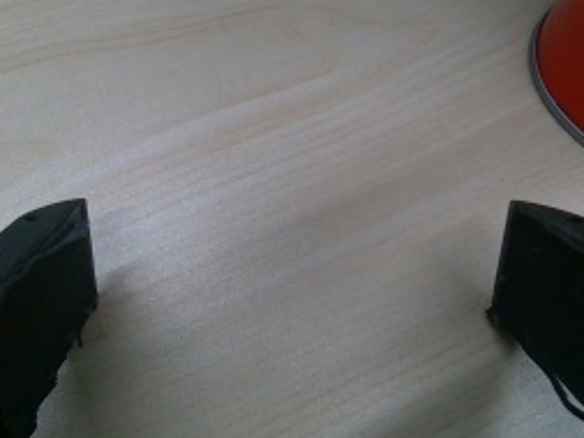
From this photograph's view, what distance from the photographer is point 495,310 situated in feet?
0.332

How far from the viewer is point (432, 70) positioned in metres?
0.133

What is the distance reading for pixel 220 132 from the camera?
0.120m

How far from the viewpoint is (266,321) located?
0.100 metres

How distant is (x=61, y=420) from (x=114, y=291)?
0.025 metres

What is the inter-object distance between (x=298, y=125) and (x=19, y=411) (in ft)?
0.279

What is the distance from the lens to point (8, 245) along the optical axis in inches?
2.74

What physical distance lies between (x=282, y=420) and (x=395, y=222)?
48 mm

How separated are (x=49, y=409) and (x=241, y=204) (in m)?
0.055

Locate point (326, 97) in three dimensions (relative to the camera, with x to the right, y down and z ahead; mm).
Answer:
(8, -31, 127)

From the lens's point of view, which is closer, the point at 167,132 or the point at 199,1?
the point at 167,132

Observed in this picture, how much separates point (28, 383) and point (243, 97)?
0.273ft

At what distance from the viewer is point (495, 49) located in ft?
0.453

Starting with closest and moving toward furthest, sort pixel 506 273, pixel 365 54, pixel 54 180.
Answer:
pixel 506 273 → pixel 54 180 → pixel 365 54

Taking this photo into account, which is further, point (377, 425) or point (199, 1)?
point (199, 1)

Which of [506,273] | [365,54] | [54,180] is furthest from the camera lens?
[365,54]

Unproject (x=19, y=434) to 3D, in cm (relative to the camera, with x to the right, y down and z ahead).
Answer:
(-3.5, 2.8, 6.3)

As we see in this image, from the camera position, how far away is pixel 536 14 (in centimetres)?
14.5

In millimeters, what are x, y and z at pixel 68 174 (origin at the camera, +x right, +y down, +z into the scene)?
(-52, -10, 112)

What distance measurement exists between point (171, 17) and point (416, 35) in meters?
0.068

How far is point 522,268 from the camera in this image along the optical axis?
85 mm

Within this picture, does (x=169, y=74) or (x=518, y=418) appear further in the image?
(x=169, y=74)

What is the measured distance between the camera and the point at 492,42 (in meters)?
0.139
